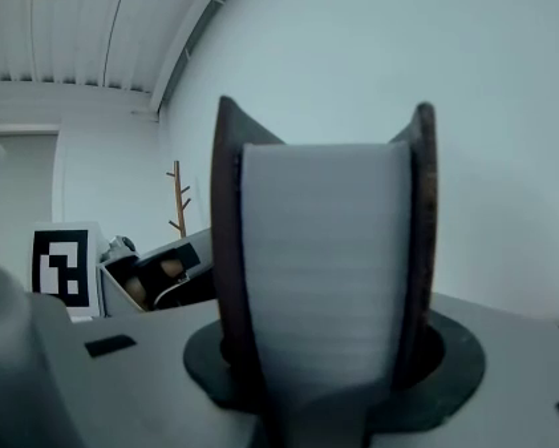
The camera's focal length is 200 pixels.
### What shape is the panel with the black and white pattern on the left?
It looks roughly square.

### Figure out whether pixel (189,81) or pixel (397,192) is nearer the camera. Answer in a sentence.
I'd say pixel (397,192).

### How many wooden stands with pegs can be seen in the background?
There is one wooden stand with pegs.

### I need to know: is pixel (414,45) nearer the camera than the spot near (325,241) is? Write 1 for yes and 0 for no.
0

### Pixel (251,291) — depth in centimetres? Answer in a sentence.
It's 7.1 cm away.

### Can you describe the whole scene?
A pale, wide object held between two dark upright pieces fills the middle of the view, above a light grey surface. Behind it on the left are a black and white marker, an open container with things inside and a wooden stand with short pegs. The room has pale walls and a ribbed ceiling.

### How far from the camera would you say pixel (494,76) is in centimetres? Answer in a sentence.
The depth is 17.4 cm.

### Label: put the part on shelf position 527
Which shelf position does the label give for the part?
Shelf position 527

